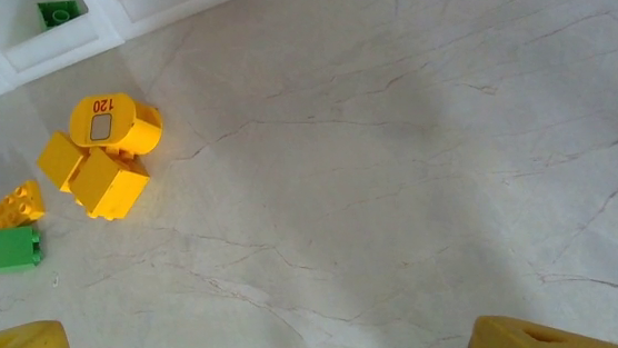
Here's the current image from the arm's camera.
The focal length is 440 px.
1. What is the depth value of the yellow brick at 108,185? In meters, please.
around 0.299 meters
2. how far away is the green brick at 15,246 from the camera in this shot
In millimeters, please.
around 347 millimeters
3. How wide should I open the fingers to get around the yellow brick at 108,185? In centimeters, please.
around 4.4 centimeters
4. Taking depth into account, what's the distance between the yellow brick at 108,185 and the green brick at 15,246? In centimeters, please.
around 11.5 centimeters
